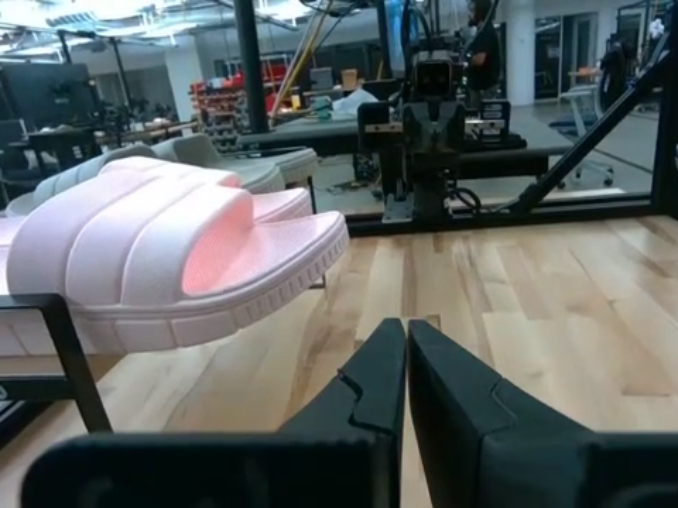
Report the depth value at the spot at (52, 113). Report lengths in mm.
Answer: ~3522 millimetres
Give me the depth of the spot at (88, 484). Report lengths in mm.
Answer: ~37 millimetres
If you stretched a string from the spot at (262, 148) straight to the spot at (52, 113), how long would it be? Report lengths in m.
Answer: ~3.248 metres
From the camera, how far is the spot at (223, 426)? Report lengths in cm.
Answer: ~35.4 centimetres
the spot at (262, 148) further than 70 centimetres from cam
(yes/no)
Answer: Yes
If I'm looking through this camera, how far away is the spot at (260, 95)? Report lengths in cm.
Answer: ~108.4 centimetres
